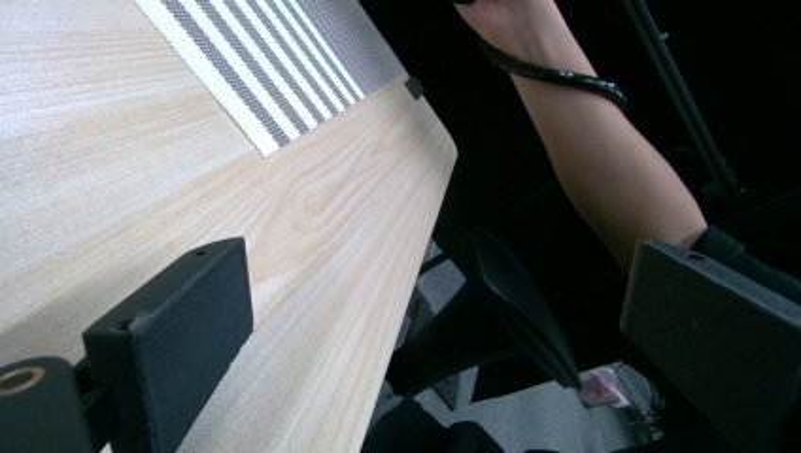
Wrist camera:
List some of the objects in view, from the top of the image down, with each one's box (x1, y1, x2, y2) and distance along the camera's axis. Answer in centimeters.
1. striped woven placemat: [136, 0, 404, 155], 22.4 cm
2. black bracelet: [480, 40, 627, 111], 33.9 cm
3. black chair: [387, 230, 580, 396], 39.0 cm

